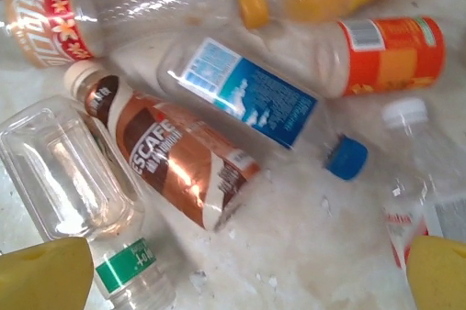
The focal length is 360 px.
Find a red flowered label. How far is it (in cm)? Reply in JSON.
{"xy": [40, 14], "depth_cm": 24.7}
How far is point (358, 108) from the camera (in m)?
0.308
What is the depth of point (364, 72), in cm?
25.6
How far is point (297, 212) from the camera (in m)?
0.287
